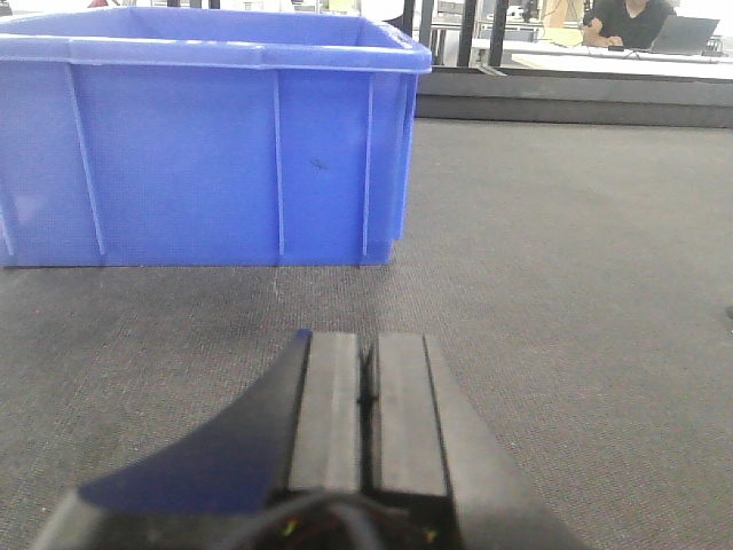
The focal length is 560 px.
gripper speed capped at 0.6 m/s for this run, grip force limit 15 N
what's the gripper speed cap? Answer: 0.6 m/s
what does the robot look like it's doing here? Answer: possibly approaching a bin, unclear
Estimate how far from the lens the point at 61,367 is. (Unit: centimetres) Answer: 32.5 centimetres
Calculate the distance from the blue bin near 207,150 to the point at 187,52. (Unit: centimetres) Answer: 6.8 centimetres
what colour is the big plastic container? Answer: blue
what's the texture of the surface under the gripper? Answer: It has a fine, woven-looking grey texture.
Work out whether the point at 686,290 or the point at 573,342 is the more distant one. Answer: the point at 686,290
For the log: distance between the point at 61,367 and the point at 641,470 (centimetres)? Answer: 31.2 centimetres
